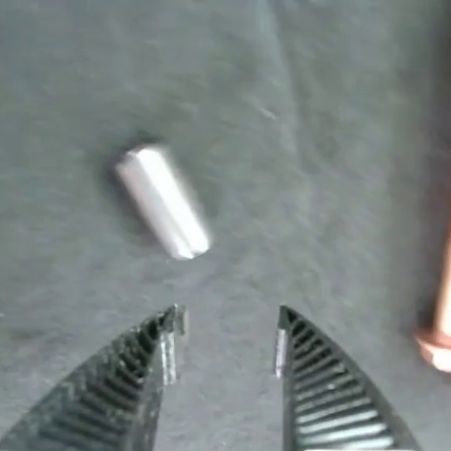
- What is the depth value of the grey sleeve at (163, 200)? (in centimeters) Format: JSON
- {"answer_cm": 17.7}
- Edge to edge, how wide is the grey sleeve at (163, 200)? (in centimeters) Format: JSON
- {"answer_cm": 2.1}
